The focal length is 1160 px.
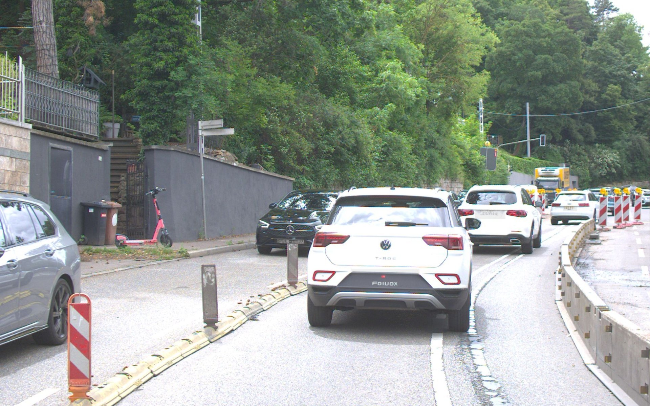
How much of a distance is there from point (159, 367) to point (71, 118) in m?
15.5

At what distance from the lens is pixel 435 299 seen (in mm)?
11553

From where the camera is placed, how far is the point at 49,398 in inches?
329

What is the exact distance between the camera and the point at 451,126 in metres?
66.2

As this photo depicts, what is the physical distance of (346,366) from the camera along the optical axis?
10276 millimetres

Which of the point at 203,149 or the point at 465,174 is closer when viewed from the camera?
the point at 203,149

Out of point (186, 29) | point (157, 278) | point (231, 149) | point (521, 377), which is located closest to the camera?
point (521, 377)

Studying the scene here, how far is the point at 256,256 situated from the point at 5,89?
6.13 metres

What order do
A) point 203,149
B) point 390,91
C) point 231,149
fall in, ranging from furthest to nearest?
1. point 390,91
2. point 231,149
3. point 203,149

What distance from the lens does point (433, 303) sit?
11.5m

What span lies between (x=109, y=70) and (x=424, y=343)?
84.3ft

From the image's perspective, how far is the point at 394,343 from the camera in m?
11.8

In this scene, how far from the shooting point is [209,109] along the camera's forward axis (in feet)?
93.2

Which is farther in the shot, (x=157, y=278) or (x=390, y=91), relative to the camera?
(x=390, y=91)

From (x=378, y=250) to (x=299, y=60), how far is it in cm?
3184

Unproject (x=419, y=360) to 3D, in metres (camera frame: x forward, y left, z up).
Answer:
(10.65, -0.89, -1.47)

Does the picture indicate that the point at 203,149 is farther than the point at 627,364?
Yes

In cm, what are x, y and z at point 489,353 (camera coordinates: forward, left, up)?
(1121, -161, -148)

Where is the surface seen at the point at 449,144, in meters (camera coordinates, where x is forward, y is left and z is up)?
(64.37, -7.01, 2.98)

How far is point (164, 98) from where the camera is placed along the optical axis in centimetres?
2854

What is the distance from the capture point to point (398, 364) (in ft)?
34.3

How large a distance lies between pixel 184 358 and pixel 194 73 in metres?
19.0

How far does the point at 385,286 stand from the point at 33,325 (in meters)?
3.54
